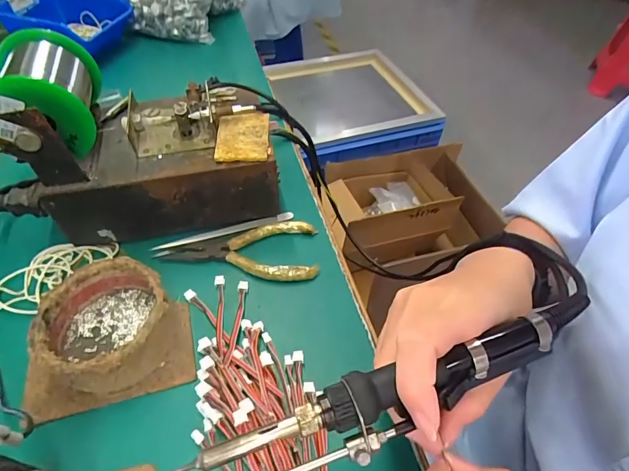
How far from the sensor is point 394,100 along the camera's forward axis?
127.5cm

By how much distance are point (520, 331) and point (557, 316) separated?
0.98 inches

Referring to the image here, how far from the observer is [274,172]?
0.325m

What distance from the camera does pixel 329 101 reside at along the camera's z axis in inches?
47.00

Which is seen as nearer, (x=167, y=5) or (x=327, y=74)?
(x=167, y=5)

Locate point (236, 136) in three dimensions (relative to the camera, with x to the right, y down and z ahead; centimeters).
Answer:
(-6.4, -8.2, 32.7)

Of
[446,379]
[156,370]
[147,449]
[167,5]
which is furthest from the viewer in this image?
[167,5]

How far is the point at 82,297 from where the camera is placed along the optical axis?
0.979 feet

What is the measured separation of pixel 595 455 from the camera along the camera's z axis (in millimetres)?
225

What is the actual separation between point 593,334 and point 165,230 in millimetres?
317

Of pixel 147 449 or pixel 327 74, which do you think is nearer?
pixel 147 449

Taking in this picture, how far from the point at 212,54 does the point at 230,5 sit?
9.1cm

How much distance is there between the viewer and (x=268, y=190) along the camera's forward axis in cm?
34.0

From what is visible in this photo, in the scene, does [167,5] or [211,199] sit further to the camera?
[167,5]

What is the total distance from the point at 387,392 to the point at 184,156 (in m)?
0.239

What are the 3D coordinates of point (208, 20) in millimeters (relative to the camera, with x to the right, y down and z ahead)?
(-159, -321, 590)

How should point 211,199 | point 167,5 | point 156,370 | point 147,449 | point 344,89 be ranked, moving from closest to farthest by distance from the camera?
point 147,449 < point 156,370 < point 211,199 < point 167,5 < point 344,89

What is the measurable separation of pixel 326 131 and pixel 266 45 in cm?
39.5

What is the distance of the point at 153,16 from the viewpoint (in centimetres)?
56.1

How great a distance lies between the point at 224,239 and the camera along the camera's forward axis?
346 mm

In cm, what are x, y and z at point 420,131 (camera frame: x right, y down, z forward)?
(30.2, -29.6, 112.4)

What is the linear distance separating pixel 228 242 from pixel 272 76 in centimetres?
104.0

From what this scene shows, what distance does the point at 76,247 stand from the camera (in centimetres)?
33.6
